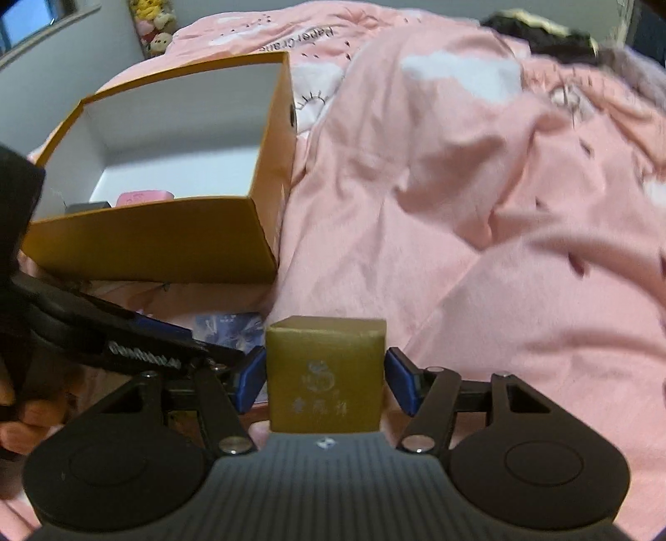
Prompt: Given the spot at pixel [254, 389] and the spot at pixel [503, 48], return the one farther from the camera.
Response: the spot at pixel [503, 48]

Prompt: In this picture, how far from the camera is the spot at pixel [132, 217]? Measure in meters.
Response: 0.182 m

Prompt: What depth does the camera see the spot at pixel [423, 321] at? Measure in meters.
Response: 0.175 m

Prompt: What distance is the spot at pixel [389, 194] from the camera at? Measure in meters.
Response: 0.229 m

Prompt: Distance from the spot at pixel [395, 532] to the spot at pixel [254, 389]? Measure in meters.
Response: 0.091 m

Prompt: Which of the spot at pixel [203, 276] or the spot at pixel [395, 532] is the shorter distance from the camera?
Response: the spot at pixel [395, 532]

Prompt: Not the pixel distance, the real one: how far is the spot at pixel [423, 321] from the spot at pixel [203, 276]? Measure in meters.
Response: 0.191 m

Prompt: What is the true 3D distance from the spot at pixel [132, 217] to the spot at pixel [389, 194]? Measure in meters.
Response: 0.190 m

